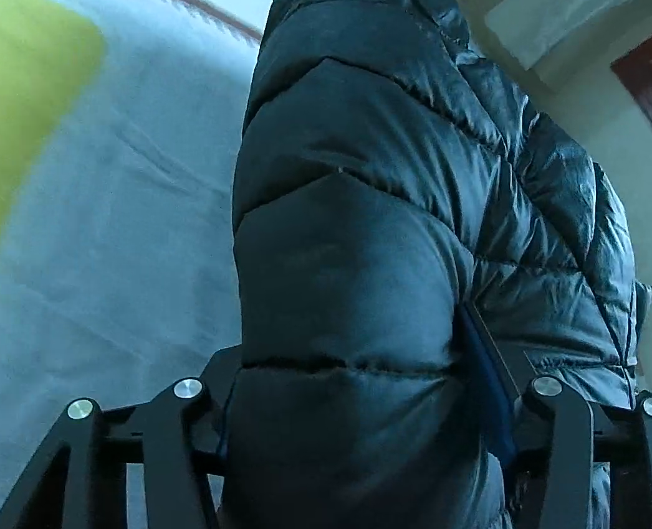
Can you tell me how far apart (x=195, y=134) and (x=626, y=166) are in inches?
34.55

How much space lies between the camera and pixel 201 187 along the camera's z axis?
0.612 ft

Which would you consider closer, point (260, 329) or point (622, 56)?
point (260, 329)

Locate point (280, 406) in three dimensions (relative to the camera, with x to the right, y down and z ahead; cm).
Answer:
(-1.1, 3.3, 8.4)

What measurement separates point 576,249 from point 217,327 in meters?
0.16

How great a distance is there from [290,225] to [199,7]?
24.1cm

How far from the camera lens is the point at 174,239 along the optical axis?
0.549 feet

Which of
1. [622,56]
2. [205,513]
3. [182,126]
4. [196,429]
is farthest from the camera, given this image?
[622,56]

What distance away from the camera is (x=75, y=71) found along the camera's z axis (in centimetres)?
15.5

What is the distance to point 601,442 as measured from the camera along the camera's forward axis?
0.06 meters

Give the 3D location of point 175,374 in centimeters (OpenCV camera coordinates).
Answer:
(-6.2, 4.6, 14.5)

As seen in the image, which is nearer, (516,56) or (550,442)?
(550,442)

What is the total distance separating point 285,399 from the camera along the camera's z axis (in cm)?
8.5

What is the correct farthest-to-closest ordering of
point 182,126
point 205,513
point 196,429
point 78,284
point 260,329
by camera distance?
point 182,126
point 78,284
point 260,329
point 196,429
point 205,513

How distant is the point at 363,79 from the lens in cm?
11.0

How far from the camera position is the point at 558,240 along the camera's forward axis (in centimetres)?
13.6

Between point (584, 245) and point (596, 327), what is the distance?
3.6cm

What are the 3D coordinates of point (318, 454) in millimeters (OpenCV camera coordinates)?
(-3, 43, 80)

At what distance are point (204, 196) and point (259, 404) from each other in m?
0.13

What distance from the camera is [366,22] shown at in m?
0.12

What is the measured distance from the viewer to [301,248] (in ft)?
0.32

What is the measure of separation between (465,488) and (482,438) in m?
0.02

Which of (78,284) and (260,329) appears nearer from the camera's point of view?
(260,329)
